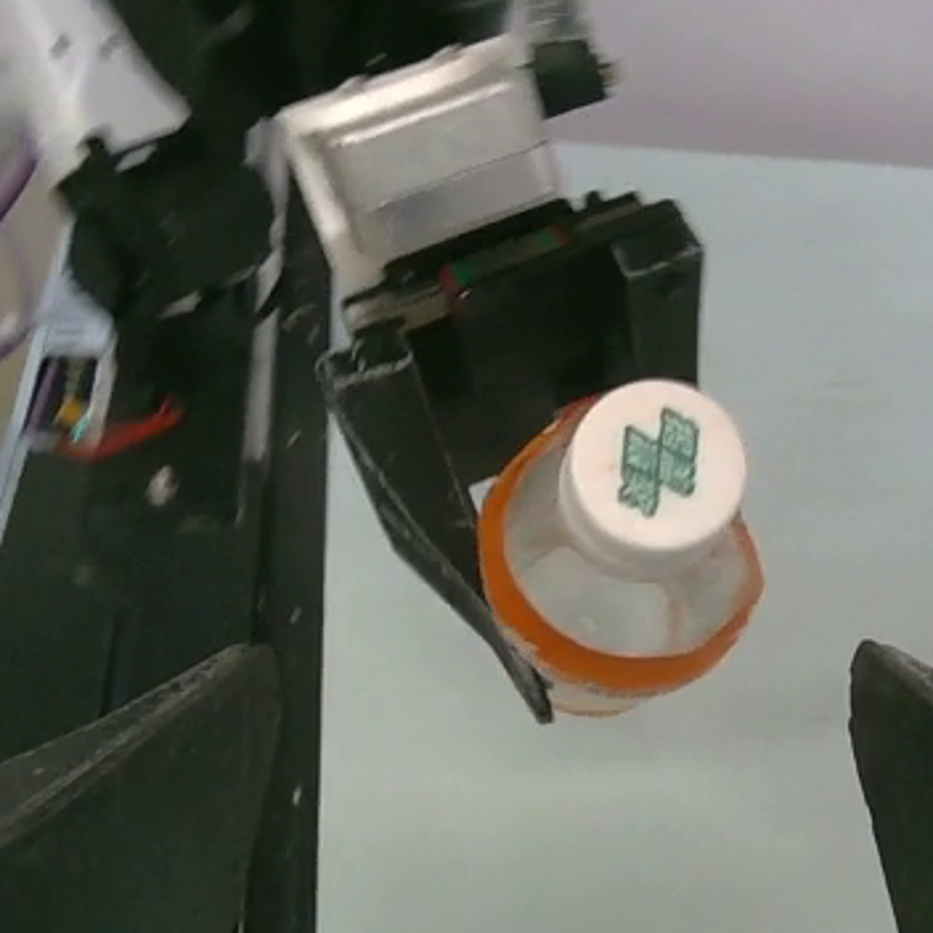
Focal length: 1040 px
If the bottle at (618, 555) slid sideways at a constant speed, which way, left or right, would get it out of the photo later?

left

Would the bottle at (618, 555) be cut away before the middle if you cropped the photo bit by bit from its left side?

no

